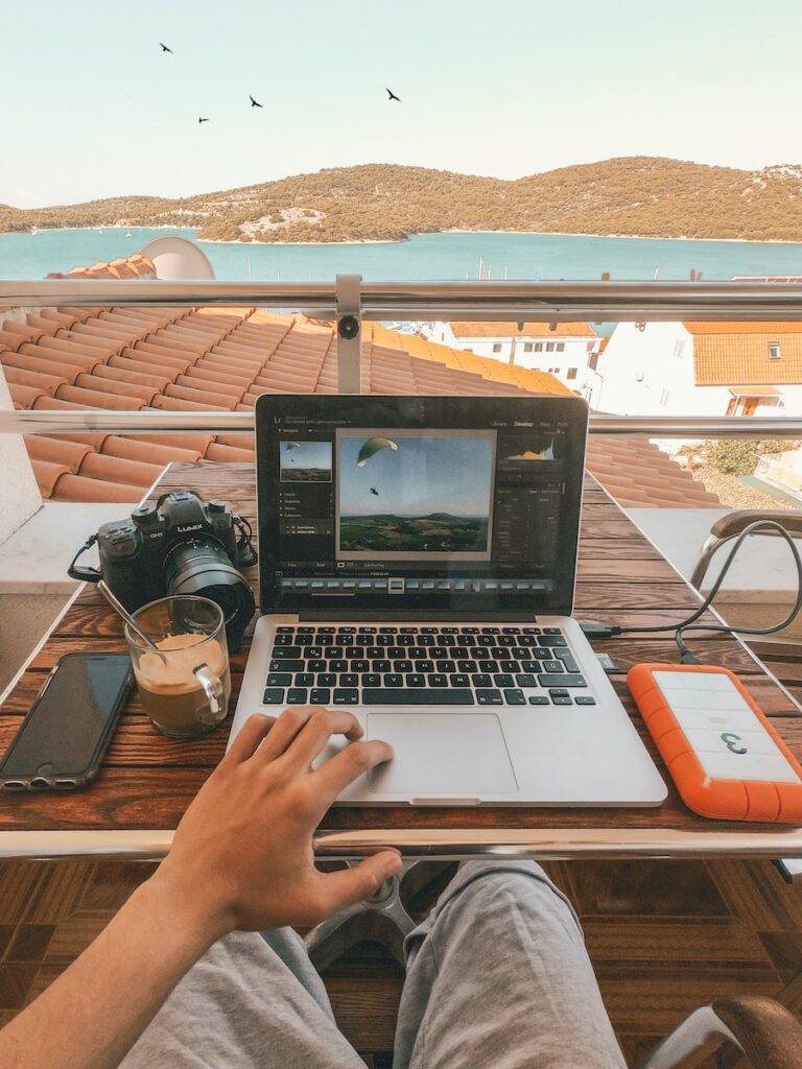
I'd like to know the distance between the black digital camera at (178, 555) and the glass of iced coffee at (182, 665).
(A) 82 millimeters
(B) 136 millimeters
B
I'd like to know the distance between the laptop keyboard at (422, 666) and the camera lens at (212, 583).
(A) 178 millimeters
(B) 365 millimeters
A
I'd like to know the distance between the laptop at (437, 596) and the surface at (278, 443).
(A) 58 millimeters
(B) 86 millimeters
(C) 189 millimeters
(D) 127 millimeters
C
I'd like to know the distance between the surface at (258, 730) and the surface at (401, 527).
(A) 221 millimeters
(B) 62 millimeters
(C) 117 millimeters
A
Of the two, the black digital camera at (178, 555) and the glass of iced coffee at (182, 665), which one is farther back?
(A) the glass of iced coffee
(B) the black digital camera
B
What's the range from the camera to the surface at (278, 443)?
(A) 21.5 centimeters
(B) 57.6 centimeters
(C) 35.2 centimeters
B
